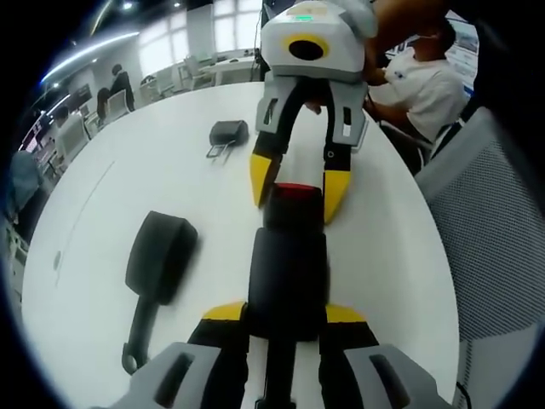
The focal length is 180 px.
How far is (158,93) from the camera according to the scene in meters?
2.612

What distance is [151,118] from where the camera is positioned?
36.1 cm

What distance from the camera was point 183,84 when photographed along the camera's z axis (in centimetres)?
272.7

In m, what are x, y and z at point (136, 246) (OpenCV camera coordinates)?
(-0.122, 0.022, 0.116)

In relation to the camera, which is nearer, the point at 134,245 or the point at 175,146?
the point at 134,245

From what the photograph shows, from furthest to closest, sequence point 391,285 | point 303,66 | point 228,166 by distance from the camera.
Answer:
point 228,166
point 391,285
point 303,66

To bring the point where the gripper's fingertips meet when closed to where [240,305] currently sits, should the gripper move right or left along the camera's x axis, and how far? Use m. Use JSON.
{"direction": "left", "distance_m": 0.028}

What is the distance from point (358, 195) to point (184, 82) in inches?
177.56

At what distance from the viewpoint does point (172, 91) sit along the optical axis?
2.774 m

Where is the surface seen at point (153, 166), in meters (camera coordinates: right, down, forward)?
(-0.196, -0.083, 0.220)

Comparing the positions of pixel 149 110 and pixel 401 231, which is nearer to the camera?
pixel 401 231

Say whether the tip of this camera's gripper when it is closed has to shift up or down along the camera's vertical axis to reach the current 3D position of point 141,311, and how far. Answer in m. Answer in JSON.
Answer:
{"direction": "down", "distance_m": 0.019}

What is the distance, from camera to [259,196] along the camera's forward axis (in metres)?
0.168

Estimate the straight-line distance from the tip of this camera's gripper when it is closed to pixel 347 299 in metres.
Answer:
0.050

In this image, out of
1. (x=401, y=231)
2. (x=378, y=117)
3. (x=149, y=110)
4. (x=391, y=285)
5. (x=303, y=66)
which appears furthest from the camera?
(x=378, y=117)

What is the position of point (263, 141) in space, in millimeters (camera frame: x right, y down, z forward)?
(-15, -73, 155)

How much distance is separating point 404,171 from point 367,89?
0.163 meters

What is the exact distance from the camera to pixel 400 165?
23.2 cm

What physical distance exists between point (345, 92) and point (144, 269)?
0.220 meters

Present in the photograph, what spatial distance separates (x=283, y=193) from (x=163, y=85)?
185.02 inches

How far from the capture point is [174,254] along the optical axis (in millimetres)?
124

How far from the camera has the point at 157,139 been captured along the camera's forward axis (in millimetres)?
274

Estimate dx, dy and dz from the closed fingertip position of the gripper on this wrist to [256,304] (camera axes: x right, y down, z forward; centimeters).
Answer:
(-1.8, -0.8, -1.7)

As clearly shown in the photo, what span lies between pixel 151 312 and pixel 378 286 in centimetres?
19.6

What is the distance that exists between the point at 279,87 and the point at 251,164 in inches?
3.15

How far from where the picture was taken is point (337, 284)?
134 mm
